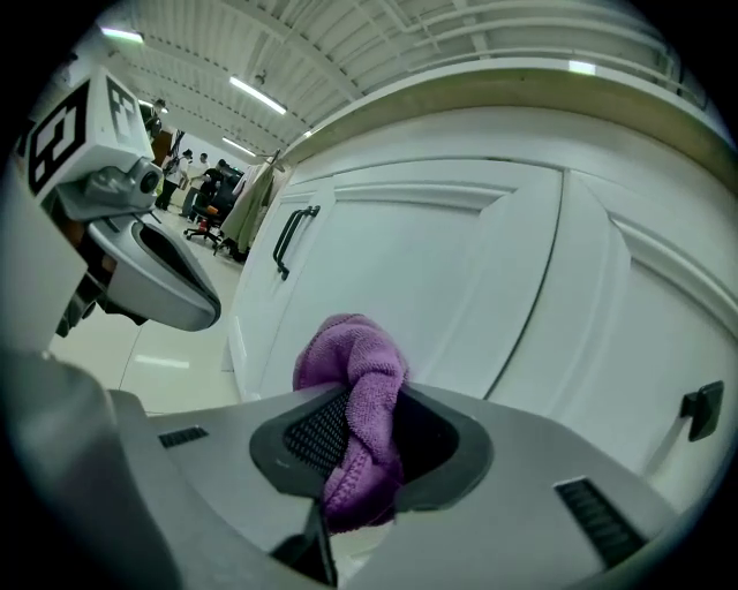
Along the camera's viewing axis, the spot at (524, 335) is 0.07 m out.
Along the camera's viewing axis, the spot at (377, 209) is 0.16 m out.
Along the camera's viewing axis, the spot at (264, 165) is 1.75 m out.
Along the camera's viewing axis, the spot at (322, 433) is 0.07 m out.
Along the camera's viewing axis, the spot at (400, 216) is 0.14 m out.
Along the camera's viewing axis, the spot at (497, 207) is 0.09 m out.
